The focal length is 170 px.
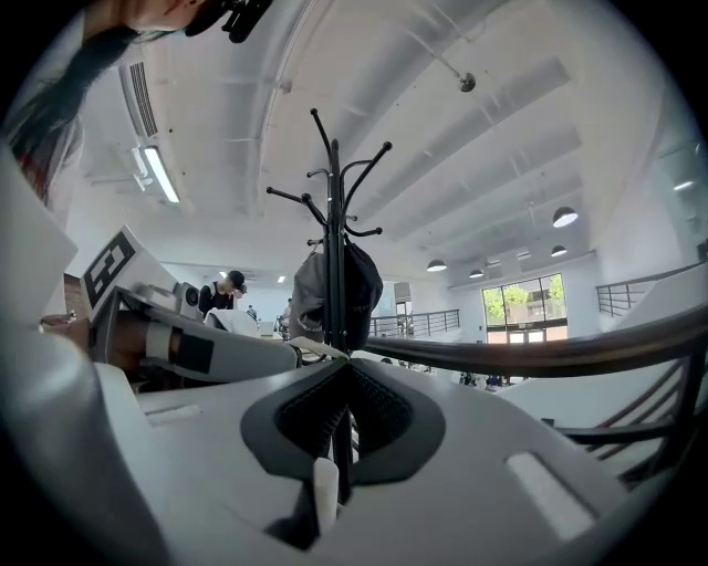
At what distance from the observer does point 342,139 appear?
212.5cm

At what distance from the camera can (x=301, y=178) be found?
2.798 meters

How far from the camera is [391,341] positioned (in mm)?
635

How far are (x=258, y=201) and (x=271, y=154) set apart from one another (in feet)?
3.650

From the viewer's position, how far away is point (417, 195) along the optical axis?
3.442 metres

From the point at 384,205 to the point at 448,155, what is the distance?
176.8 cm

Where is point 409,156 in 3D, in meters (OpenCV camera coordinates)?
(1.083, -2.196, 2.490)

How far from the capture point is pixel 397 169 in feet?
9.231

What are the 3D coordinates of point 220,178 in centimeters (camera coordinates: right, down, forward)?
(-232.5, -182.1, 229.4)

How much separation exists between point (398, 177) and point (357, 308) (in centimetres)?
355.1

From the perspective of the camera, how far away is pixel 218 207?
2.915 m

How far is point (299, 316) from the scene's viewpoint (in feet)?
1.281

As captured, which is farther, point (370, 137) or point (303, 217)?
point (303, 217)

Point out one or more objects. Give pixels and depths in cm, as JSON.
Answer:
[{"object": "coat rack", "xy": [331, 254], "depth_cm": 39.1}]

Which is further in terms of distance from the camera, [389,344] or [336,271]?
[389,344]

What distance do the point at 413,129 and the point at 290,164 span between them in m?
2.072

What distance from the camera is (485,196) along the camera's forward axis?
3043 mm

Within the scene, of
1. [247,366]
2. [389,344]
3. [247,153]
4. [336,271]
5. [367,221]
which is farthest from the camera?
[367,221]
